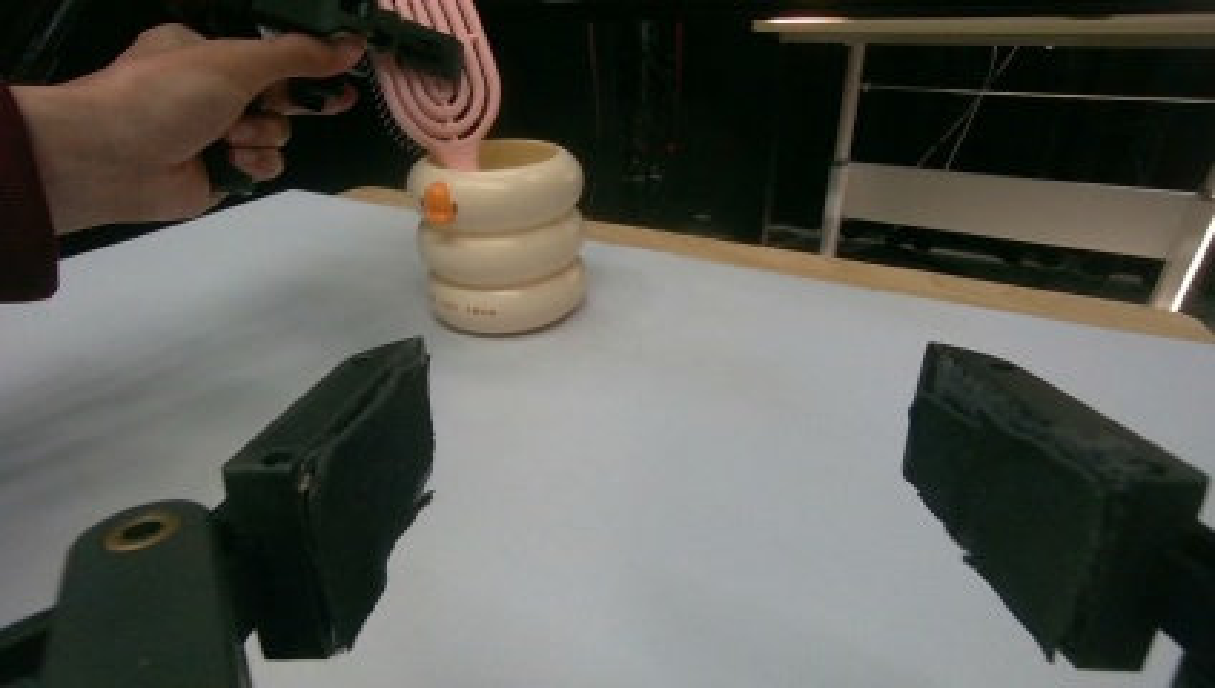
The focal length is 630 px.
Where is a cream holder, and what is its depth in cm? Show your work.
Position in the image: (500, 227)
Endpoints: (419, 241), (579, 233)
Size in pixels = sqrt((579 - 419)^2 + (241 - 233)^2) = 160 px
Actual size ≈ 9.3 cm
Depth = focal length * actual size / size in pixels = 630 * 9.3 / 160 = 36.6 cm
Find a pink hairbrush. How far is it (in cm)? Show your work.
Position in the image: (445, 110)
Endpoints: (379, 86), (500, 86)
Size in pixels = 500 - 379 = 121 px
Actual size ≈ 6.4 cm
Depth = focal length * actual size / size in pixels = 630 * 6.4 / 121 = 33.3 cm
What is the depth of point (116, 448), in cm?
29.2
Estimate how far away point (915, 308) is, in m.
0.398
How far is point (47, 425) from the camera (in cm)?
30.9
